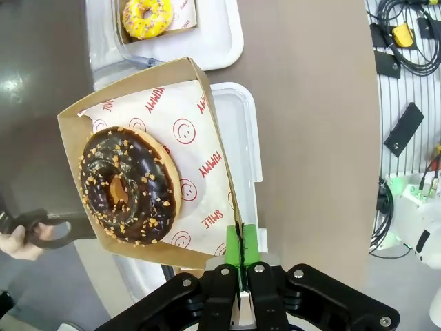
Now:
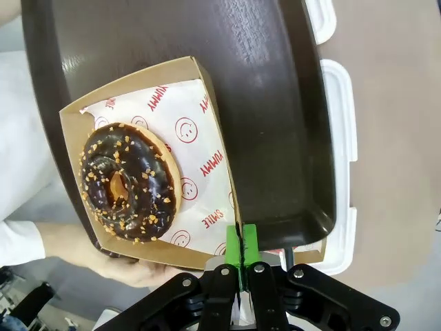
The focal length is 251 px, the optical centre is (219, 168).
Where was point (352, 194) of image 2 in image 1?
[264, 214]
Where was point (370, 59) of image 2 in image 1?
[281, 80]
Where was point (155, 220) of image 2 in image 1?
moved
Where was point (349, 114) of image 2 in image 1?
[253, 134]
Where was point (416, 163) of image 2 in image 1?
[336, 185]
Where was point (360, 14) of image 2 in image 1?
[273, 36]
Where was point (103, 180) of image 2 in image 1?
moved
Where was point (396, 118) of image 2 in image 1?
[310, 138]
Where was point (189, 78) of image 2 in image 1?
moved
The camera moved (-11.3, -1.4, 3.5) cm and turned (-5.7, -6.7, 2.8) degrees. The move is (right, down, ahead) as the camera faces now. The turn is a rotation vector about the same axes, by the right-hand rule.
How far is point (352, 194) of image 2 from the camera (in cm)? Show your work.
Match in image 1: (264, 214)
Lens distortion: too large to triangulate
Depth ≈ 44.9 cm
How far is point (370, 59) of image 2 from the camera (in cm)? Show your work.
Match in image 1: (281, 80)
Lens distortion: too large to triangulate
Depth ≈ 34.8 cm
